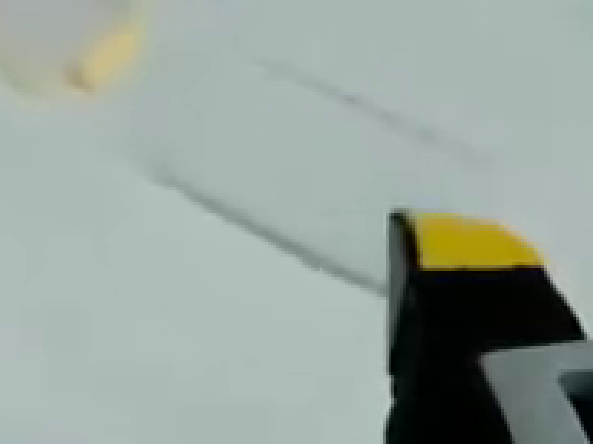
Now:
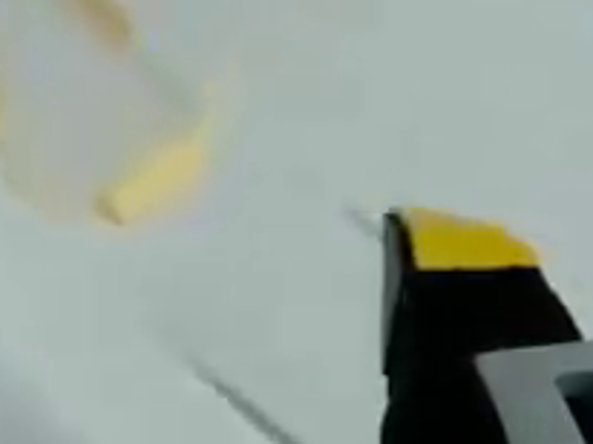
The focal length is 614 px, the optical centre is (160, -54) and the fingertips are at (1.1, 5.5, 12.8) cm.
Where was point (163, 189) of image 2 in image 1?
[120, 62]
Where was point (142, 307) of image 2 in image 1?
[113, 147]
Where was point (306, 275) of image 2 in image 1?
[248, 111]
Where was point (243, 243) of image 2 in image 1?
[191, 93]
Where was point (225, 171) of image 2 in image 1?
[167, 46]
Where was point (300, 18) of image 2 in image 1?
out of view
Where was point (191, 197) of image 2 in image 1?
[142, 65]
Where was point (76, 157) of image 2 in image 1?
[43, 47]
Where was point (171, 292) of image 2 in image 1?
[139, 132]
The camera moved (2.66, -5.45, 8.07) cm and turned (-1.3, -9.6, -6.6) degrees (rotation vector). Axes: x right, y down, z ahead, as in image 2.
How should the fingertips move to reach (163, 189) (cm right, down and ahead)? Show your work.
Match in image 1: (120, 62)
Lens distortion: too large to triangulate
Depth by eye ~ 27.3 cm
Right of the camera ~ 0.1 cm
Down from the camera ~ 11.4 cm
Offset = (right, down, depth) - fingertips = (0.1, 11.4, 27.3) - (1.1, 5.5, 12.8) = (-1.0, 5.9, 14.5) cm
Between the fingers? no
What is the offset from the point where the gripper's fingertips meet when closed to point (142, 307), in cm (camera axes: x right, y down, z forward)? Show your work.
Match in image 1: (113, 147)
Lens distortion: too large to triangulate
Depth by eye ~ 22.2 cm
Right of the camera ~ -0.8 cm
Down from the camera ~ 14.9 cm
Offset = (right, down, depth) - fingertips = (-0.8, 14.9, 22.2) - (1.1, 5.5, 12.8) = (-1.9, 9.4, 9.4) cm
Between the fingers? no
